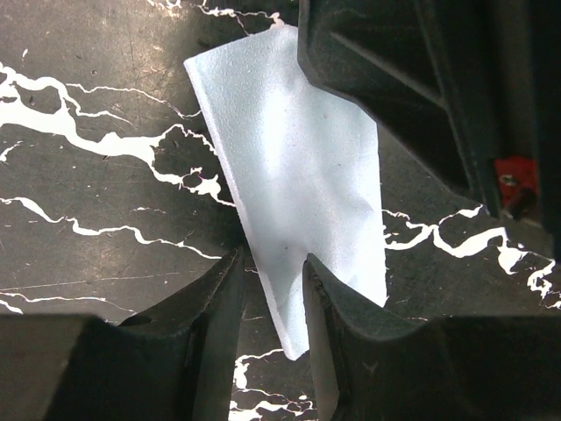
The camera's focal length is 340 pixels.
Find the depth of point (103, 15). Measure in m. 0.111 m.
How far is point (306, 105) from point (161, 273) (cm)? 9.5 cm.
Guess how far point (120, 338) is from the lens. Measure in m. 0.041 m.
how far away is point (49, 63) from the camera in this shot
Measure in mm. 114 mm.
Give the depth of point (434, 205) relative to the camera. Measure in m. 0.164 m.
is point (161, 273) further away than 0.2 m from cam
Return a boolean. False
